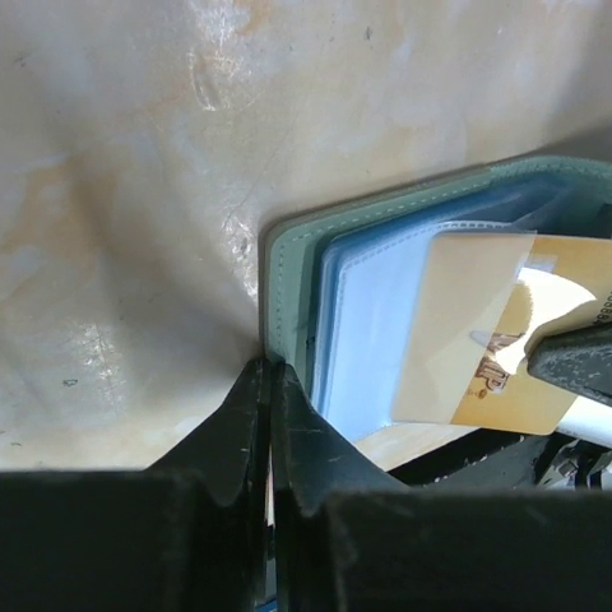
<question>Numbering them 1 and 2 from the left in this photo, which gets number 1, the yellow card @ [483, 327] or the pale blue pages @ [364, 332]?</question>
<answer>the pale blue pages</answer>
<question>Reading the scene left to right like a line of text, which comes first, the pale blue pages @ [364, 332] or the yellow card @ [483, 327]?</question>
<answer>the pale blue pages</answer>
